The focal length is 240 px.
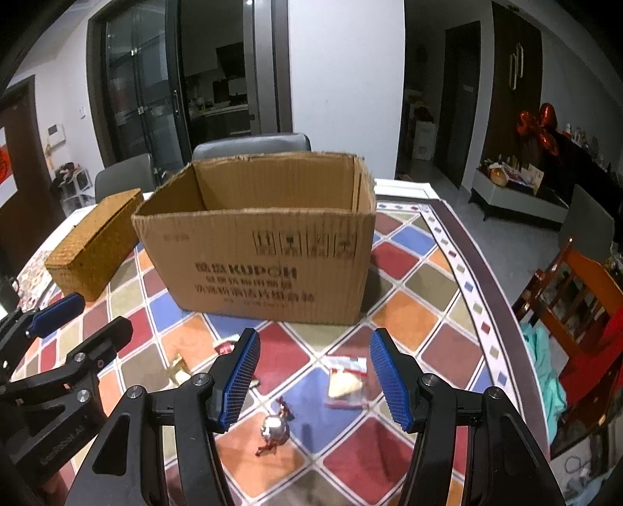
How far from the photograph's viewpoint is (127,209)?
36.8cm

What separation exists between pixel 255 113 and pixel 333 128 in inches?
22.77

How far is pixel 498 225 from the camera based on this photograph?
5.777 feet

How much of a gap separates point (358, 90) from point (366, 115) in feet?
0.496

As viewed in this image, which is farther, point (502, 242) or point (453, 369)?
point (502, 242)

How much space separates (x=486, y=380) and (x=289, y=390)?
0.221 meters

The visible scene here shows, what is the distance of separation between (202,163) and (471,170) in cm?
260.7

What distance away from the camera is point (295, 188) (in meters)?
0.305

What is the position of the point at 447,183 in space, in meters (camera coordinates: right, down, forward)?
(1.567, -0.994, 2.406)

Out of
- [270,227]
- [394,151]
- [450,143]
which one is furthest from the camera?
[450,143]

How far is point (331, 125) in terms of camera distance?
1128 millimetres

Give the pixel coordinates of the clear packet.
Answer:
[344,383]

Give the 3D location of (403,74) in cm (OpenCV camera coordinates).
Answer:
(45.8, -100.4, 88.1)

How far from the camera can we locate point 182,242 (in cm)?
19.5

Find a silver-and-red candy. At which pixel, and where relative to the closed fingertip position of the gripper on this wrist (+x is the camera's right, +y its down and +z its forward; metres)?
[274,426], offset (-0.036, 0.102, 0.045)

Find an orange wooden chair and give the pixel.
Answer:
[584, 296]

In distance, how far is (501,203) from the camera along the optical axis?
1.624 metres

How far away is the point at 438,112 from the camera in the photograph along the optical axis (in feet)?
8.090

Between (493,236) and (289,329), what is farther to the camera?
(493,236)

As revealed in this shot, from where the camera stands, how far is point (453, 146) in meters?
2.356
